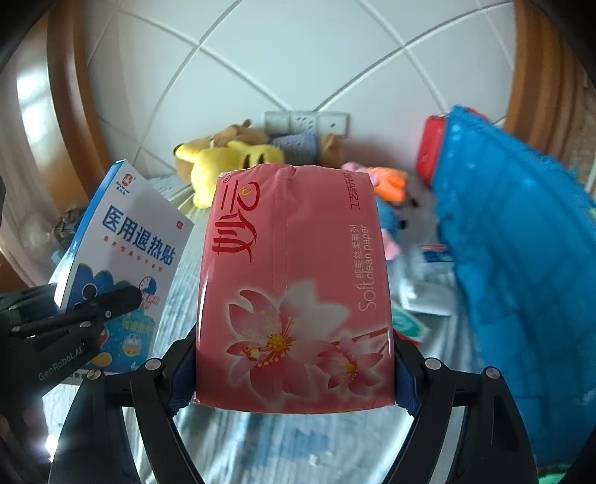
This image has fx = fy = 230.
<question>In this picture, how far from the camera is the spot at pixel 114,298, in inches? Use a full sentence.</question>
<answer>In camera coordinates, the spot at pixel 114,298 has a depth of 4.7 in.</answer>
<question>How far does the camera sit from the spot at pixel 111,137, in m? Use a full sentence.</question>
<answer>The spot at pixel 111,137 appears at a camera distance of 0.591 m.</answer>
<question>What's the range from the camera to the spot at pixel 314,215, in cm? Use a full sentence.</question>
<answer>The distance between the lens and the spot at pixel 314,215 is 9.7 cm.</answer>
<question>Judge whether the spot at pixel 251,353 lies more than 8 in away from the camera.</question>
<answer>no</answer>
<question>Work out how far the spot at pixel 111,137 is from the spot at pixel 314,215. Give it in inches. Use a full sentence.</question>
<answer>The direct distance between the spot at pixel 111,137 and the spot at pixel 314,215 works out to 38.1 in.</answer>
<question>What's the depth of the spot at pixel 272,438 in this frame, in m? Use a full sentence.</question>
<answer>The camera sees the spot at pixel 272,438 at a depth of 0.228 m.</answer>
